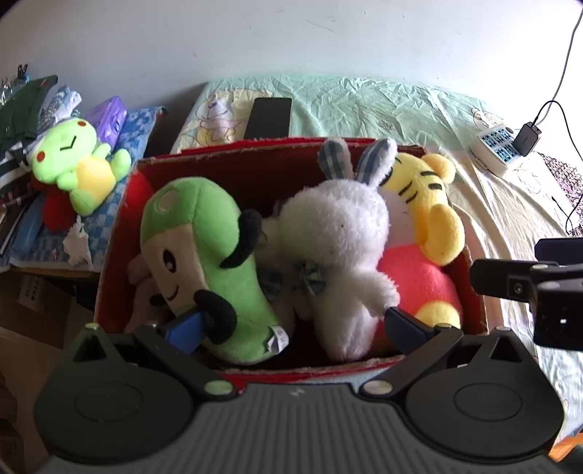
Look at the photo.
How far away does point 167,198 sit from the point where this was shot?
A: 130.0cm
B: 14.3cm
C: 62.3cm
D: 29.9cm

B

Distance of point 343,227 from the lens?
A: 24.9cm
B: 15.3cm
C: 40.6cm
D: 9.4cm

B

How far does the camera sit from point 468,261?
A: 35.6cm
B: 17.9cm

B

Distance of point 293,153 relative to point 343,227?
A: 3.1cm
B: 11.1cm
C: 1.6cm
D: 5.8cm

B

